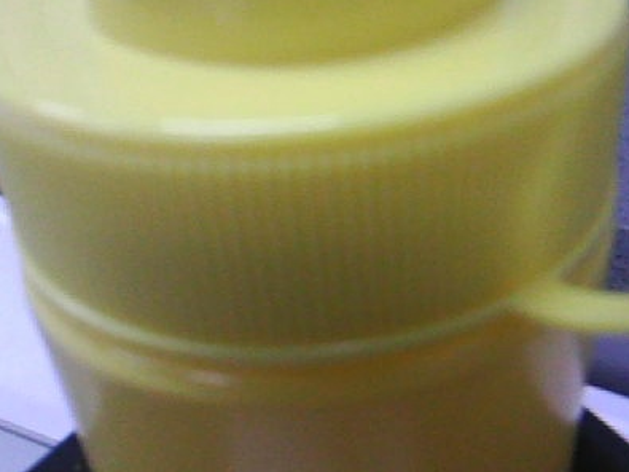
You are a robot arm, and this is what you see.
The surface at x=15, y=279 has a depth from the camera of 16.8 in.
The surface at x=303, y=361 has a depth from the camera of 2.4 in.
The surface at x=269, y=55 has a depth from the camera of 2.4 in.
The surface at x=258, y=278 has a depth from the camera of 2.3 in.
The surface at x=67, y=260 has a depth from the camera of 2.6 in.
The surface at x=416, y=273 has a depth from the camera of 2.4 in.
